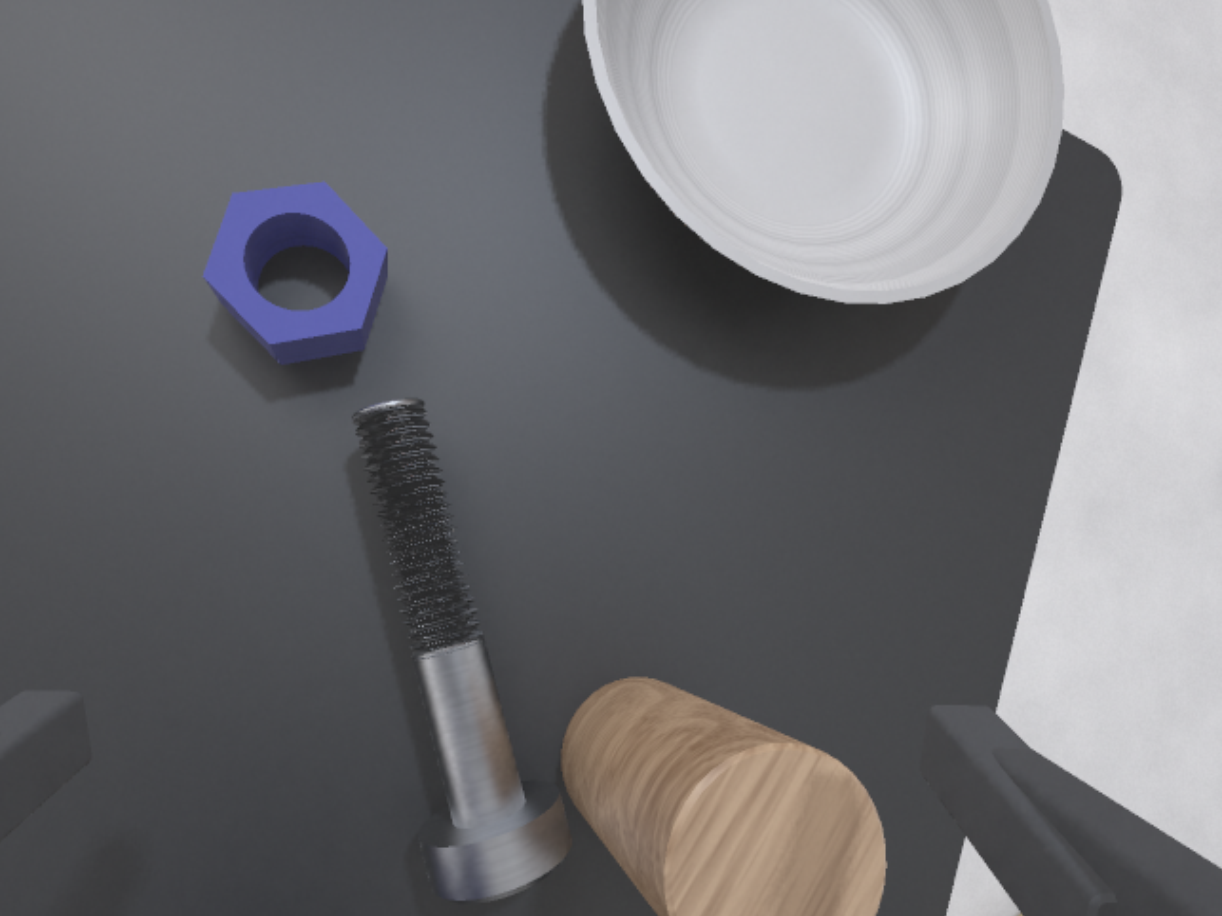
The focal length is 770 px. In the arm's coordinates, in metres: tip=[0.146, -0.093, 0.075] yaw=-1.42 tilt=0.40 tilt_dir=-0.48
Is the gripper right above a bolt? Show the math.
Bolt: at (457, 683)
Where the gripper would land: (463, 670)
Offset right in the image ≈ -0.001 m
Offset up in the image ≈ -0.002 m
Image right, in the arm's axes = (cos(yaw), sin(yaw)) = (cos(-1.42), sin(-1.42)) = (0.150, -0.989)
Image up, in the arm's axes = (-sin(yaw), cos(yaw)) = (0.989, 0.150)
Move = offset right × image right + offset up × image up = -0.001 × (0.150, -0.989) + (-0.002) × (0.989, 0.150) = (-0.002, 0.001) m
Target = tip + move = (0.146, -0.093) + (-0.002, 0.001) = (0.144, -0.092) m
Length of the move = √((-0.002)² + 0.001²) = 0.002 m
Lined up (within 0.02 m)? 0.002 < 0.02, so yes
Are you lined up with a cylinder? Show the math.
Cylinder: at (728, 833)
Where the gripper would land: (463, 670)
Offset right in the image ≈ 0.035 m
Offset up in the image ≈ -0.017 m
Image right, in the arm's axes = (cos(yaw), sin(yaw)) = (cos(-1.42), sin(-1.42)) = (0.150, -0.989)
Image up, in the arm's axes = (-sin(yaw), cos(yaw)) = (0.989, 0.150)
Move = offset right × image right + offset up × image up = 0.035 × (0.150, -0.989) + (-0.017) × (0.989, 0.150) = (-0.012, -0.037) m
Target = tip + move = (0.146, -0.093) + (-0.012, -0.037) = (0.134, -0.130) m
Length of the move = √((-0.012)² + (-0.037)²) = 0.039 m
Lined up (within 0.02 m)? 0.039 ≥ 0.02, so no
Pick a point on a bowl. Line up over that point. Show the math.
Bowl: at (837, 124)
Where the gripper would land: (463, 670)
Offset right in the image ≈ 0.098 m
Offset up in the image ≈ 0.142 m
Image right, in the arm's axes = (cos(yaw), sin(yaw)) = (cos(-1.42), sin(-1.42)) = (0.150, -0.989)
Image up, in the arm's axes = (-sin(yaw), cos(yaw)) = (0.989, 0.150)
Move = offset right × image right + offset up × image up = 0.098 × (0.150, -0.989) + 0.142 × (0.989, 0.150) = (0.155, -0.076) m
Target = tip + move = (0.146, -0.093) + (0.155, -0.076) = (0.301, -0.169) m
Length of the move = √(0.155² + (-0.076)²) = 0.173 m
Lined up already (within 0.02 m)? 0.173 ≥ 0.02, so no
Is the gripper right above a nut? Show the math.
Nut: at (289, 227)
Where the gripper would land: (463, 670)
Offset right in the image ≈ -0.038 m
Offset up in the image ≈ 0.094 m
Image right, in the arm's axes = (cos(yaw), sin(yaw)) = (cos(-1.42), sin(-1.42)) = (0.150, -0.989)
Image up, in the arm's axes = (-sin(yaw), cos(yaw)) = (0.989, 0.150)
Move = offset right × image right + offset up × image up = -0.038 × (0.150, -0.989) + 0.094 × (0.989, 0.150) = (0.087, 0.052) m
Target = tip + move = (0.146, -0.093) + (0.087, 0.052) = (0.233, -0.041) m
Length of the move = √(0.087² + 0.052²) = 0.101 m
Lined up (within 0.02 m)? 0.101 ≥ 0.02, so no
